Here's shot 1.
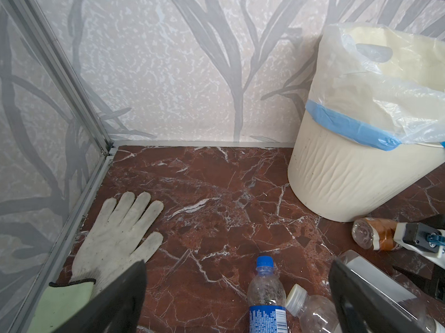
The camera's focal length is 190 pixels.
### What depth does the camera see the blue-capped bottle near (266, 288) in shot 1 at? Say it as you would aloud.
Twenty-nine centimetres.

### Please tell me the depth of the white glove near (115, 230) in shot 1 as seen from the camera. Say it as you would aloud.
Thirty-nine centimetres.

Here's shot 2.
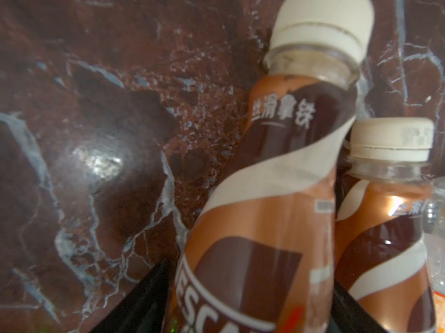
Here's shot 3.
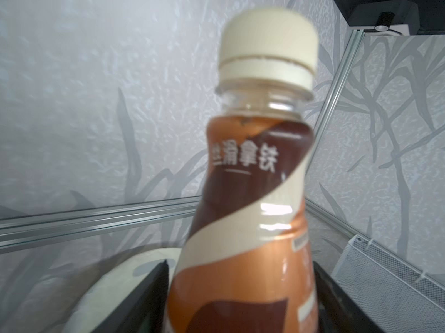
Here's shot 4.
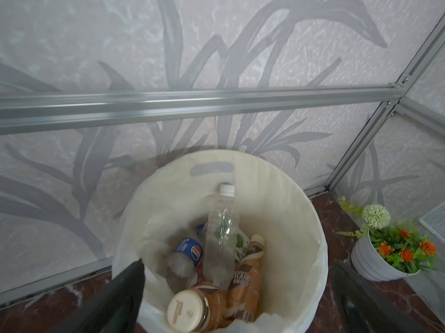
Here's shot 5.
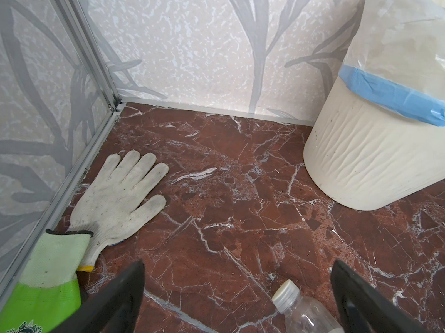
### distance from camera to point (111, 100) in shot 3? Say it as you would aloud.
Thirty centimetres.

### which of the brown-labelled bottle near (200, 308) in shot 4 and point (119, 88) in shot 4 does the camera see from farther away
Point (119, 88) in shot 4.

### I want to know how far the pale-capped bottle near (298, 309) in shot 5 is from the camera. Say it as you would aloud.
Twenty-five centimetres.

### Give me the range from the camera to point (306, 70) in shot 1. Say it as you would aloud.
Forty-four centimetres.

